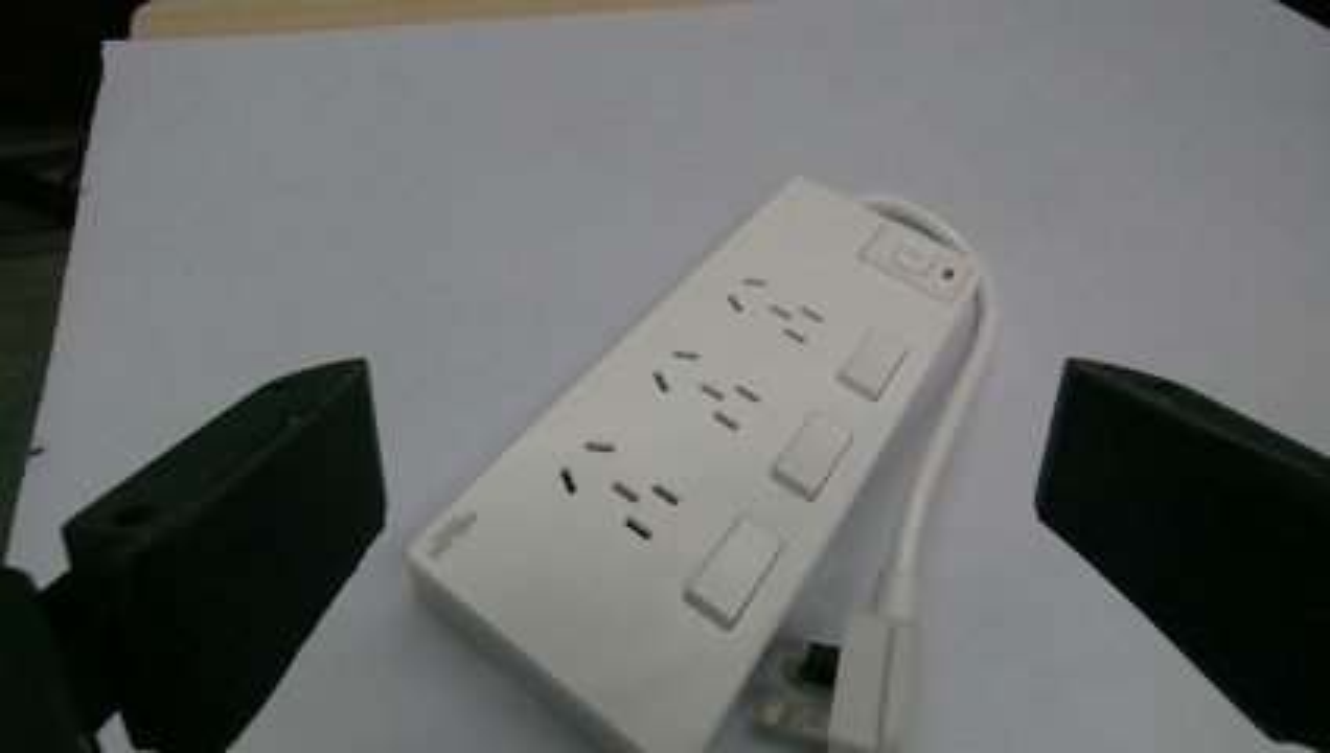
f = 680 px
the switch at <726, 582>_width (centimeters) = 1.3
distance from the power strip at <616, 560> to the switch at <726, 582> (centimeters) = 2.8
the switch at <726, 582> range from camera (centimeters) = 17.1
